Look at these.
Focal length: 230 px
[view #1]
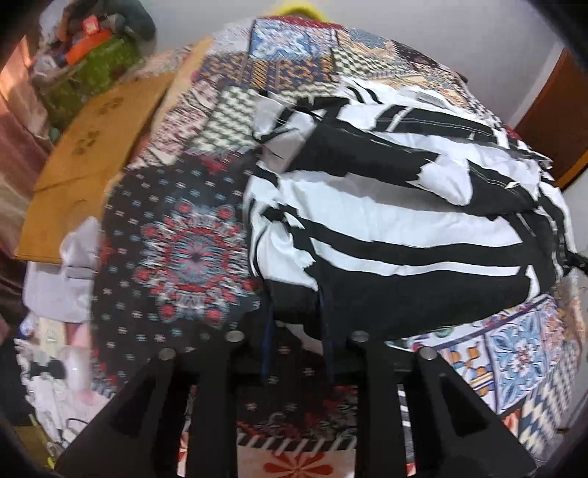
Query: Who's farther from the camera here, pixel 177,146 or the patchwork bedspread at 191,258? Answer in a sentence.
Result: Of pixel 177,146 and the patchwork bedspread at 191,258, the more remote from the camera is pixel 177,146.
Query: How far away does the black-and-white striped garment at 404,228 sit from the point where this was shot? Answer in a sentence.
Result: From where the picture was taken, the black-and-white striped garment at 404,228 is about 14.6 centimetres away.
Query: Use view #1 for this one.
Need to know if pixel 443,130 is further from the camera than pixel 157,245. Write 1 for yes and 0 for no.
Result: 1
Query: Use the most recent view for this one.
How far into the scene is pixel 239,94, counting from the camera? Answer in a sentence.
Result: In camera coordinates, pixel 239,94 has a depth of 32.2 centimetres.
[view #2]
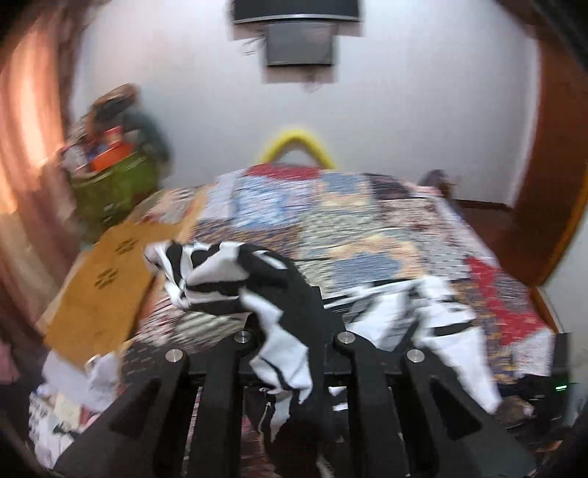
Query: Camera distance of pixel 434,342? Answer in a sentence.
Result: Pixel 434,342 appears at a camera distance of 24.2 centimetres.
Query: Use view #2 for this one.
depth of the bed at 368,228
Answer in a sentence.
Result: Seen from the camera, the bed at 368,228 lies at a depth of 49.7 centimetres.
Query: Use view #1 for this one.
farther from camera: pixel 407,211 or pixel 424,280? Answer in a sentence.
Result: Of the pair pixel 407,211 and pixel 424,280, the one farther out is pixel 407,211.
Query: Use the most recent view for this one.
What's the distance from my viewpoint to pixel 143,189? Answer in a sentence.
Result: The depth of pixel 143,189 is 121.4 centimetres.
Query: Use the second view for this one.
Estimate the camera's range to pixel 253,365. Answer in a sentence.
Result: From the look of it, pixel 253,365 is 6.5 centimetres from the camera.
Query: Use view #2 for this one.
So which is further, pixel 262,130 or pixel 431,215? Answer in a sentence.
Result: Of pixel 262,130 and pixel 431,215, the camera is farther from pixel 262,130.
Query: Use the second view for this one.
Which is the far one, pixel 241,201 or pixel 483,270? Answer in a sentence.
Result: Of the pair pixel 241,201 and pixel 483,270, the one farther out is pixel 241,201.
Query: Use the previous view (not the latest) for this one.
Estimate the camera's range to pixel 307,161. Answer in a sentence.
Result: The distance between the lens and pixel 307,161 is 14.9 centimetres.
